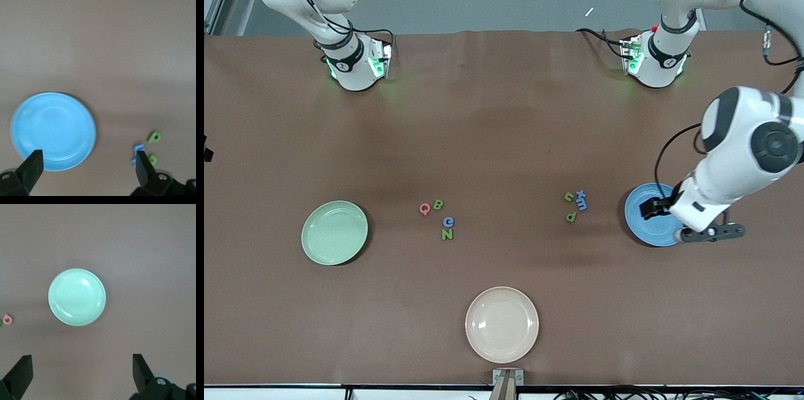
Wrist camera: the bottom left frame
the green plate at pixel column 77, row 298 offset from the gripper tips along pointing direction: 45 centimeters
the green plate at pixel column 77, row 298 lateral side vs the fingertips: Left
